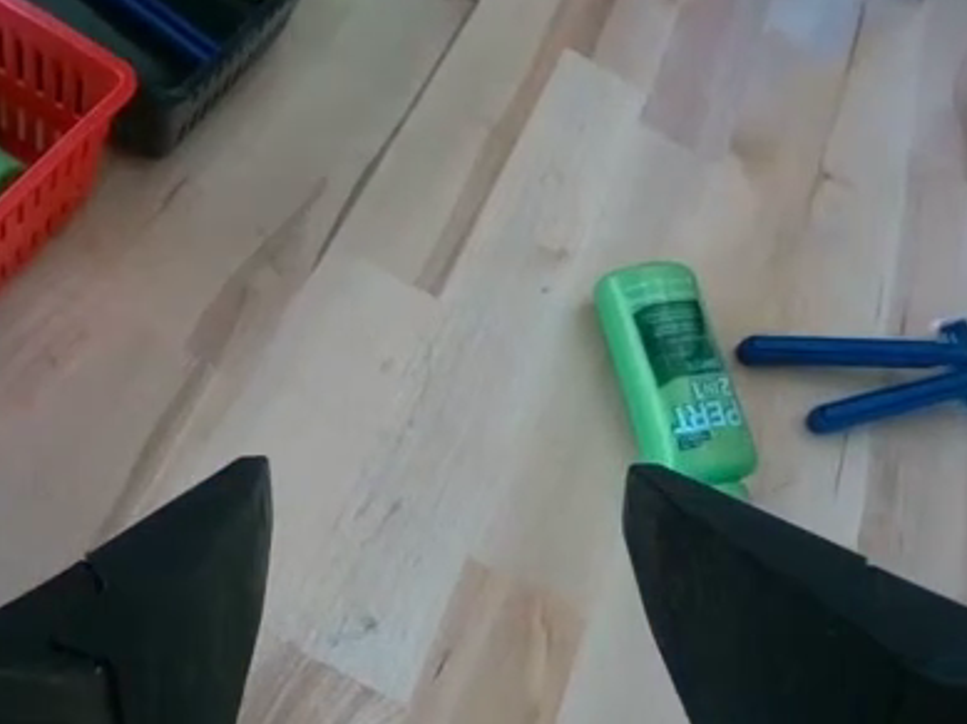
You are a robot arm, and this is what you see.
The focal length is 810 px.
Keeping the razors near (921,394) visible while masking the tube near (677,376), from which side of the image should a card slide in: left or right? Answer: left
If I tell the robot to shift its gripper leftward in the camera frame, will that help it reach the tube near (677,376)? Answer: no
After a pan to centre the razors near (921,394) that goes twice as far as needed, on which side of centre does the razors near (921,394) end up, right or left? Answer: left
